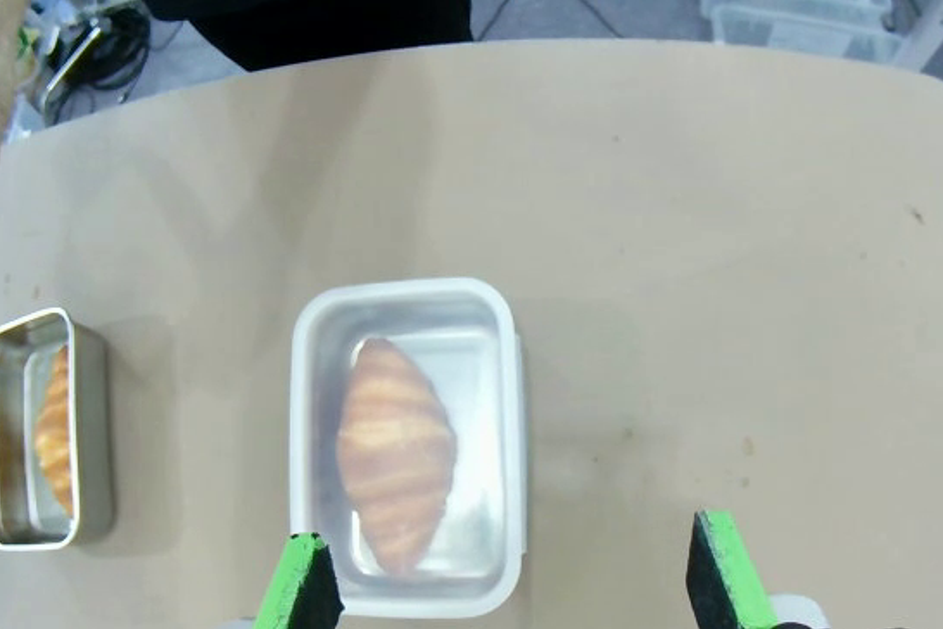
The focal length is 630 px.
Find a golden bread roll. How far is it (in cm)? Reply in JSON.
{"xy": [394, 441], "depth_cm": 35.8}
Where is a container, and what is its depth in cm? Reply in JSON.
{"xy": [453, 327], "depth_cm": 40.2}
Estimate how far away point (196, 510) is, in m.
0.42
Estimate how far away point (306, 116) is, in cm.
45.0
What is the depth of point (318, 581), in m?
0.12
